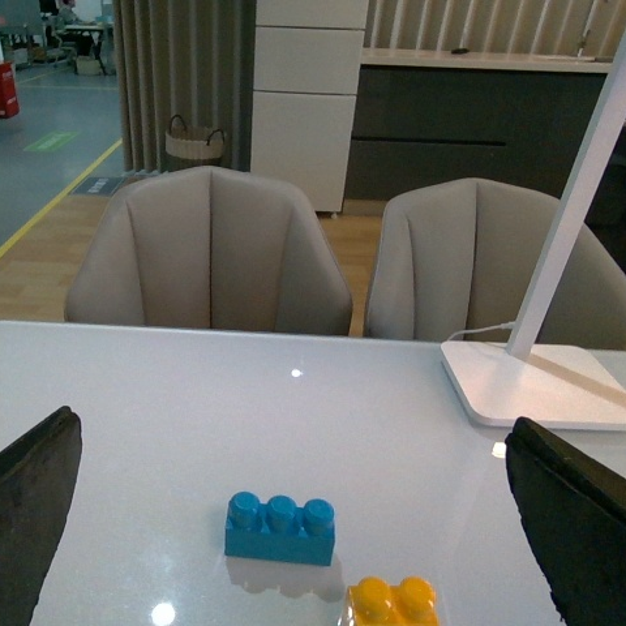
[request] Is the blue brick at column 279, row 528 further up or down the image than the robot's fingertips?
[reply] Down
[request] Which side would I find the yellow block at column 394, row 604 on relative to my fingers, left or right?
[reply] Right
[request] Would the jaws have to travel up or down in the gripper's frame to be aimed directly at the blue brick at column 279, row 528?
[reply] Down
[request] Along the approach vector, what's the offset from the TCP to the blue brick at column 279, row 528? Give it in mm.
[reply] Approx. 216mm
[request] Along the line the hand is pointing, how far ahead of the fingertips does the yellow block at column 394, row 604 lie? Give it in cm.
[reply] Approx. 14.9cm
